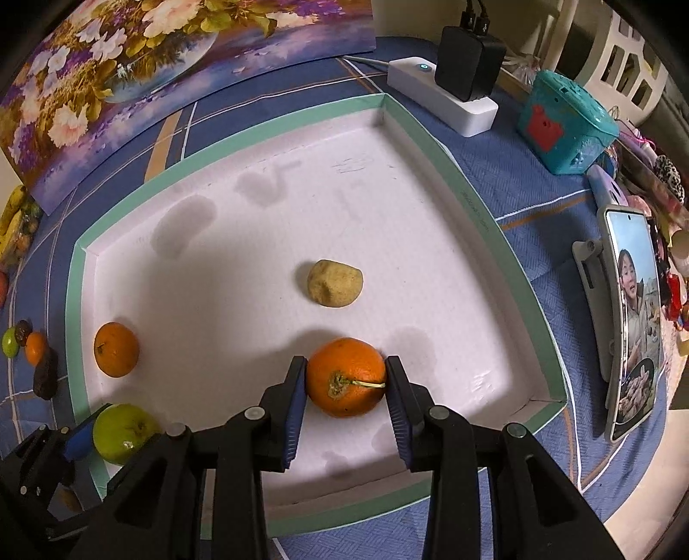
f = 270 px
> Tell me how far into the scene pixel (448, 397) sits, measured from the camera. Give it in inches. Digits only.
5
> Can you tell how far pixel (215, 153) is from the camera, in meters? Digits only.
0.15
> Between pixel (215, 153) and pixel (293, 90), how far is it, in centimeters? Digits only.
14
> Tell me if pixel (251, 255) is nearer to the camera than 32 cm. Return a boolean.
true
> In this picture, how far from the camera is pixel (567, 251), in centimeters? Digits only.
15
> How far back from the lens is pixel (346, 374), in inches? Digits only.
4
